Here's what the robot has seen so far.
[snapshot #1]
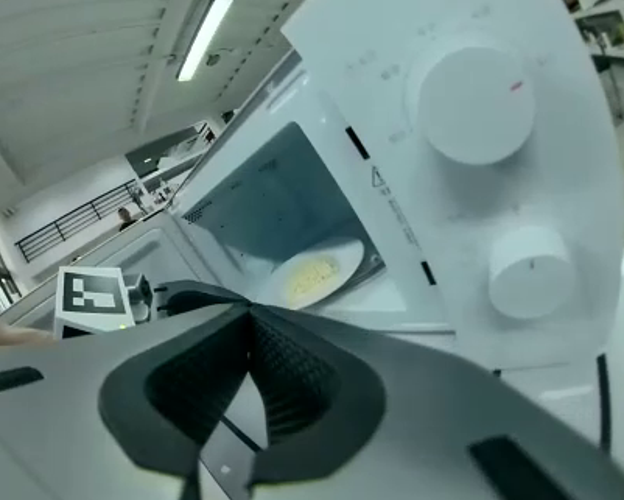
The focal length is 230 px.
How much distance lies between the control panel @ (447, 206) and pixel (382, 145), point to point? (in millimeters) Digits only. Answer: 40
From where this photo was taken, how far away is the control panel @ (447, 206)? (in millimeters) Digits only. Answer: 104
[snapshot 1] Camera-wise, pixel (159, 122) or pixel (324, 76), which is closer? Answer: pixel (324, 76)
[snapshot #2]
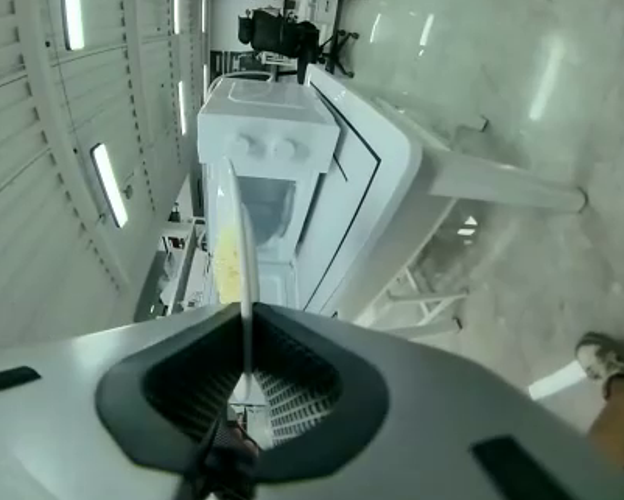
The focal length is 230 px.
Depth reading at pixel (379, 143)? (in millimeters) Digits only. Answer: 294
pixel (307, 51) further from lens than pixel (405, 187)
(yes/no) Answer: Yes.
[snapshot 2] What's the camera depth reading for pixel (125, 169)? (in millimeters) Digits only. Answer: 2697
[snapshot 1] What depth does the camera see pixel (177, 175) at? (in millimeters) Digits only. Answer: 3029
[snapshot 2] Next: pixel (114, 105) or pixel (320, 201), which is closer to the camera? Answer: pixel (320, 201)
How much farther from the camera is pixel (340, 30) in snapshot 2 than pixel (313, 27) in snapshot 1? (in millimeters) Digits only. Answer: 1841
